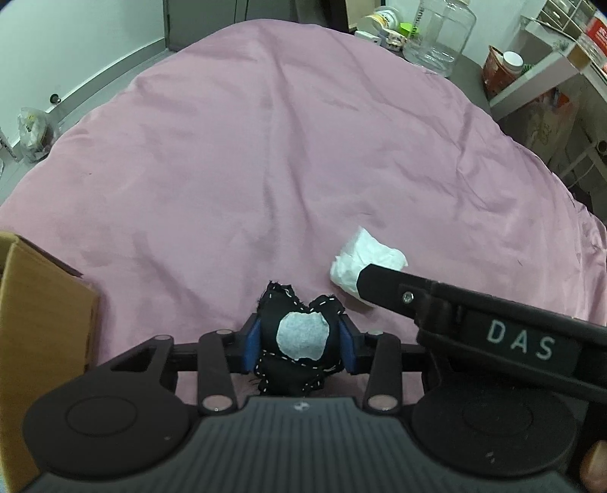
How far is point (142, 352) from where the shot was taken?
81 millimetres

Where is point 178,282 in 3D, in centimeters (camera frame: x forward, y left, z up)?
(17.0, 7.8, -1.9)

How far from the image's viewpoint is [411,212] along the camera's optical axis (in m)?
0.220

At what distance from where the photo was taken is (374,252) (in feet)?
0.567

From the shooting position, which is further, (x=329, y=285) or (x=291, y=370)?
(x=329, y=285)

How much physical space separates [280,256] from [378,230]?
7.8 centimetres

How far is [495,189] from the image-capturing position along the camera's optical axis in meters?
0.261

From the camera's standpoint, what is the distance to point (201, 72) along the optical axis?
0.256 meters

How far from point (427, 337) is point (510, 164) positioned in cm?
35.2

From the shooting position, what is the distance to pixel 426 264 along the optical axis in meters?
0.202

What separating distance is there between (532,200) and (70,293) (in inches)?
17.93

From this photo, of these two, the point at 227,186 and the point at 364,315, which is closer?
the point at 364,315

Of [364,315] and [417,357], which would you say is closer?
[417,357]

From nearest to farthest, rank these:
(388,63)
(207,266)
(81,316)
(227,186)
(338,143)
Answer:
(81,316) → (207,266) → (227,186) → (338,143) → (388,63)

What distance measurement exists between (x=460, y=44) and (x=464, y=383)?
0.608 meters

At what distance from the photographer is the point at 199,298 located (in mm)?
168

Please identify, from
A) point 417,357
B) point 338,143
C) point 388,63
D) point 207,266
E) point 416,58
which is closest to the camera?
point 417,357

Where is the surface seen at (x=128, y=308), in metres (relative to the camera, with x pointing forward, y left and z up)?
(0.158, 0.113, -0.036)

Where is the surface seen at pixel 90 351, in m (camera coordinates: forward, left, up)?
(0.135, 0.134, -0.063)

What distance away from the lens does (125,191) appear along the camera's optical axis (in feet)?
0.626

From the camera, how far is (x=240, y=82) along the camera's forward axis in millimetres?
253

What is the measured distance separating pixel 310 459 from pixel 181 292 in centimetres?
14.8

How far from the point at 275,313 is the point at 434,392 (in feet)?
0.292
